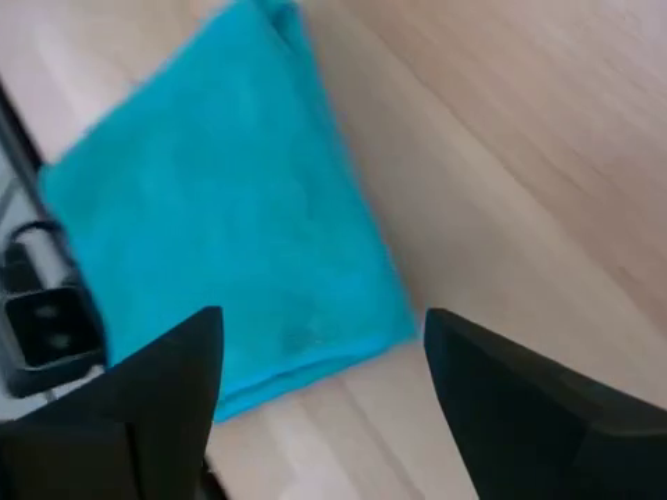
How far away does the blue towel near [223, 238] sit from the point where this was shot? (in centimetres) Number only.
18.2
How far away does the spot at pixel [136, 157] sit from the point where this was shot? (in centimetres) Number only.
19.8
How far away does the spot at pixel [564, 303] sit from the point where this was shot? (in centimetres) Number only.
14.0
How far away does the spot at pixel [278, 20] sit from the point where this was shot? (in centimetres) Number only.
16.9
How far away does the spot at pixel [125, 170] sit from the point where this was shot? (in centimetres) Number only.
20.2
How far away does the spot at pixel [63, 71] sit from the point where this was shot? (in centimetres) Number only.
25.1
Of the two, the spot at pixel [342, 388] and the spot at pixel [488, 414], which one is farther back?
spot at pixel [342, 388]
